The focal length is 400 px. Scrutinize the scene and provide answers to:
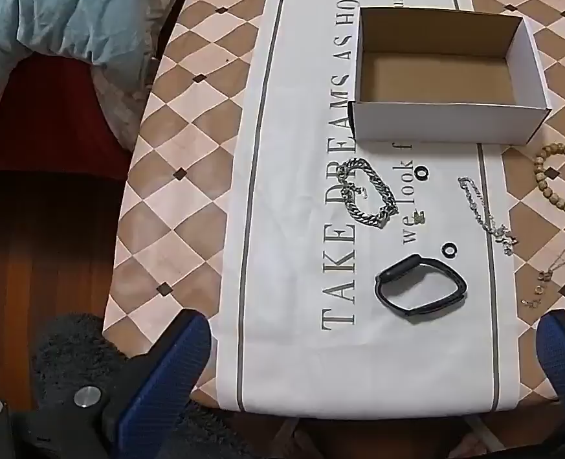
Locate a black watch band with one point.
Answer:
[423,288]

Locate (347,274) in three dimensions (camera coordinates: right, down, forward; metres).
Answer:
(0.056, 0.040, 0.343)

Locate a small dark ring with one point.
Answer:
[449, 250]

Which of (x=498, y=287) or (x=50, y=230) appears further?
(x=50, y=230)

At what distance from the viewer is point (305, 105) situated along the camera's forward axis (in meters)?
0.399

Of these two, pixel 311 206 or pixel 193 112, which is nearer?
pixel 311 206

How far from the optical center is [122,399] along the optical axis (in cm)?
8.0

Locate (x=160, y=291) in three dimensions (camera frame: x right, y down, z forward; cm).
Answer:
(-12.1, 6.1, 37.6)

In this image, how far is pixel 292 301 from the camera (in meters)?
0.347

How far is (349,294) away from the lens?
13.29 inches

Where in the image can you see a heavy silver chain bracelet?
(368, 194)

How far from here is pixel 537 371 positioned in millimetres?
281

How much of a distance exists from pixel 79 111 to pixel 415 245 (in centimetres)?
54.1

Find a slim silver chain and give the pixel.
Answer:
(488, 213)

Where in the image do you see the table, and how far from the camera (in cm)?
[161,171], 41.4 cm

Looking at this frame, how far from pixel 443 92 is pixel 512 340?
256 millimetres

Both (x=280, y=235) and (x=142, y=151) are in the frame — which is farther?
(x=142, y=151)

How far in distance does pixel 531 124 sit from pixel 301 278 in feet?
0.829

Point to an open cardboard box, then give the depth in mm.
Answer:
(449, 126), 325 mm

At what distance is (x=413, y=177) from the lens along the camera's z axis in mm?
353

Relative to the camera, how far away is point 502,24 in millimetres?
318

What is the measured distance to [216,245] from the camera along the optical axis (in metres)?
0.377

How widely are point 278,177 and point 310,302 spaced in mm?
123
